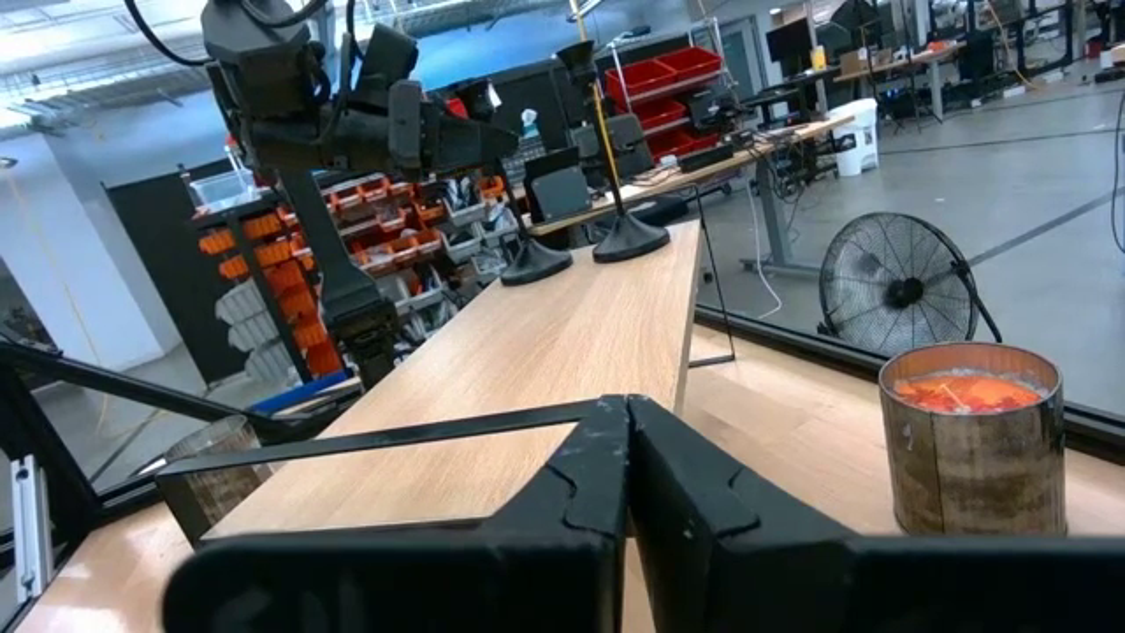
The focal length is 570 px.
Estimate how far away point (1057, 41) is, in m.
4.861
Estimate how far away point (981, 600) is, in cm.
3.5
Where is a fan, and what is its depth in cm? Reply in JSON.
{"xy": [900, 299], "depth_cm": 176.5}
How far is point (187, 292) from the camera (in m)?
3.817
